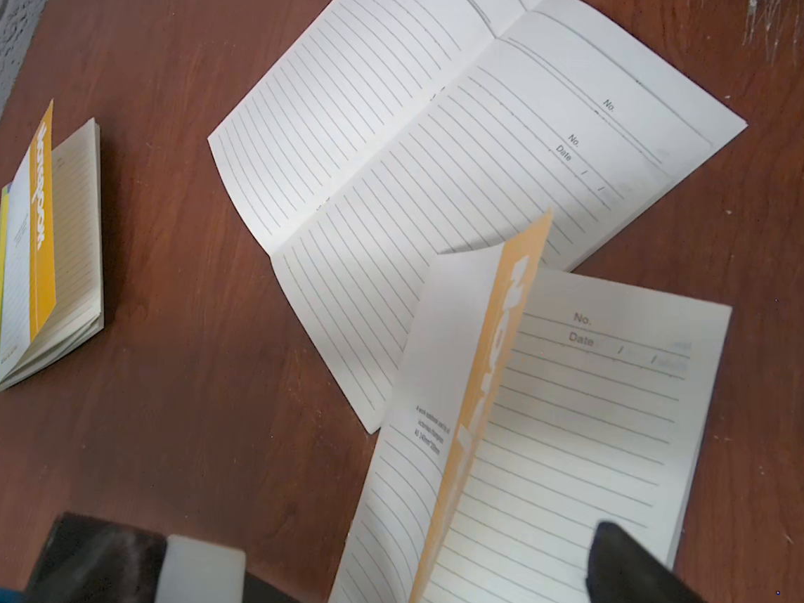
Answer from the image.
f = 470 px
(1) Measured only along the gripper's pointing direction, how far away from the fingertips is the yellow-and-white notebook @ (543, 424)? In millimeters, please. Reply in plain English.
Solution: The forward offset of the yellow-and-white notebook @ (543, 424) from the gripper's fingertips along the gripper's pointing direction is 117 mm.
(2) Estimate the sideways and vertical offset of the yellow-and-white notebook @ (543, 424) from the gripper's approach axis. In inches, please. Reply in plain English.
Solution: To line the gripper up with the yellow-and-white notebook @ (543, 424) in its own frame, it should move 3.3 in right and 2.8 in down.
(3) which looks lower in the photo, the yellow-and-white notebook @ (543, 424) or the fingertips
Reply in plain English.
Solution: The fingertips are lower in the photo.
